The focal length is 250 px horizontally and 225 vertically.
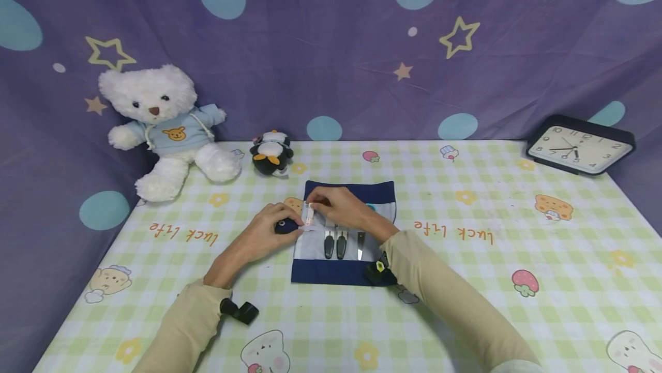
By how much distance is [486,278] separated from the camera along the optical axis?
0.407 m

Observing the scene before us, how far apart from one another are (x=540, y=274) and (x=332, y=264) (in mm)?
344

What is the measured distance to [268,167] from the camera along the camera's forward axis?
52.7 cm

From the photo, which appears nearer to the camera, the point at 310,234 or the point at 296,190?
the point at 310,234

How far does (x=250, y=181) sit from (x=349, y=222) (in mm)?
265

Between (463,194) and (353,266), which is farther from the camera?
(463,194)

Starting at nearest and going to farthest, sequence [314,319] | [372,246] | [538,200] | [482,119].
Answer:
[314,319] < [372,246] < [538,200] < [482,119]

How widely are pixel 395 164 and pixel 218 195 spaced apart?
393mm

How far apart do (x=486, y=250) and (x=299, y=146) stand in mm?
453

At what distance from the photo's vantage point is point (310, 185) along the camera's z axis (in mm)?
510

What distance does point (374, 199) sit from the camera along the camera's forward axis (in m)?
0.495

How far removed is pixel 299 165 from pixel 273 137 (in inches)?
3.51

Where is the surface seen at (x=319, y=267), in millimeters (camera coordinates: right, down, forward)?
(-31, 150, 409)

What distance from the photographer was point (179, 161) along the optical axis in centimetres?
53.6

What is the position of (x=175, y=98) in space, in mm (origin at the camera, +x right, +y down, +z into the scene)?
(-305, -184, 462)

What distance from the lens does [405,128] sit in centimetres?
58.4

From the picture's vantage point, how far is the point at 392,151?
58.6 cm

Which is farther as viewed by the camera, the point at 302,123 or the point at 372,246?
the point at 302,123

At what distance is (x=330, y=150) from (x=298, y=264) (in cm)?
31.0

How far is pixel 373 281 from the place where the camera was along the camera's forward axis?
388mm

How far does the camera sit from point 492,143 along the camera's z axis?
59.2 centimetres

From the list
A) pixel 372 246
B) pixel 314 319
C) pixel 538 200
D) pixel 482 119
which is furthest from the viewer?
pixel 482 119

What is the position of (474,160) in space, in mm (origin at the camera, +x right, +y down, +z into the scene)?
(312, -67, 563)
